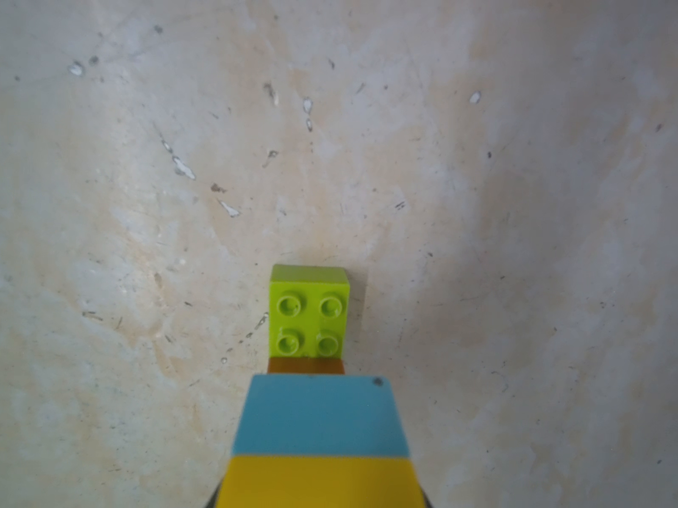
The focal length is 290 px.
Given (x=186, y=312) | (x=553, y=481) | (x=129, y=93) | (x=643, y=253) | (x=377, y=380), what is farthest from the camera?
(x=553, y=481)

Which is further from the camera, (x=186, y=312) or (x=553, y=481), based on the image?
(x=553, y=481)

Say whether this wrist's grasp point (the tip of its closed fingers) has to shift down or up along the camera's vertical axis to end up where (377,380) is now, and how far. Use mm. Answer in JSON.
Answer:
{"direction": "up", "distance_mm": 24}

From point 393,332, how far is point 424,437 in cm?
7.4

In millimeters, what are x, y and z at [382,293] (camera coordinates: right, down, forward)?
(21, 18, 139)

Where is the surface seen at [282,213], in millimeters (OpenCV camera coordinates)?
(-24, -16, 121)

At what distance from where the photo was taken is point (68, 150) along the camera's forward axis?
4.04 inches

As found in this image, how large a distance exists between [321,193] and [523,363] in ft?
0.473

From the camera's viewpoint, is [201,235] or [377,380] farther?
[201,235]

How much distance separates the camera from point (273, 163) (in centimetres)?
11.4

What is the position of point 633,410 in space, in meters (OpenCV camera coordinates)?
(0.185, 0.092, 0.188)

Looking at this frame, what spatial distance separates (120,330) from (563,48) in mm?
217

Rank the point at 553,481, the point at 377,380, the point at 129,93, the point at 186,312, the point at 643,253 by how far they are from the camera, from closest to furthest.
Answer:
the point at 377,380 → the point at 129,93 → the point at 186,312 → the point at 643,253 → the point at 553,481

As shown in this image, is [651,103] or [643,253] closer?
[651,103]

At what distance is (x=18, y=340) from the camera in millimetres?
120

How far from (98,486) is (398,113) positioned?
0.244 metres

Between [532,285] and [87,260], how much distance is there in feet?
0.683

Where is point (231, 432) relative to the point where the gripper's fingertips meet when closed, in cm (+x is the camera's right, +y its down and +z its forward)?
(-5.5, 3.8, 5.8)

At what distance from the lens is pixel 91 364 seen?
12.9 centimetres

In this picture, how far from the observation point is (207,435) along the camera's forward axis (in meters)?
0.150

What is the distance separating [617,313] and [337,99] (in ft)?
0.589

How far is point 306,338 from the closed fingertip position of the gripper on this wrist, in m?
0.031

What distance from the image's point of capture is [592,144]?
13.2cm

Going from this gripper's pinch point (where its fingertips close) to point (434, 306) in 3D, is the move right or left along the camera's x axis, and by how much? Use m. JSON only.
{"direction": "right", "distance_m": 0.053}

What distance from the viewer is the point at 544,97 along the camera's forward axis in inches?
4.84

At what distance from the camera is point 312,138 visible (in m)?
0.114

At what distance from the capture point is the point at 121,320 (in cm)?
12.5
